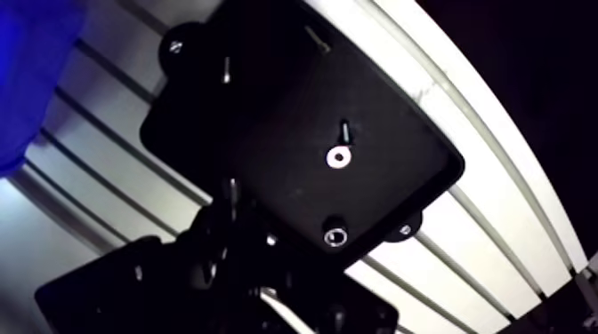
Query: How far does the spot at pixel <91, 213> lie from the point of view of this shot? Measure in inches.
Result: The spot at pixel <91, 213> sits about 11.7 inches away.
Query: What's the front-to-back distance from the spot at pixel <18, 61> to the spot at pixel <306, 137>, relative to the camera? Measure in inches.
Result: by 3.6 inches
Query: Find the depth of the spot at pixel <307, 124>. Measure in inches.
Result: Close to 9.2 inches.
Query: If I'm looking through this camera, how far away is the spot at pixel <494, 48>? Measure in inches.
Result: Estimated at 8.2 inches.
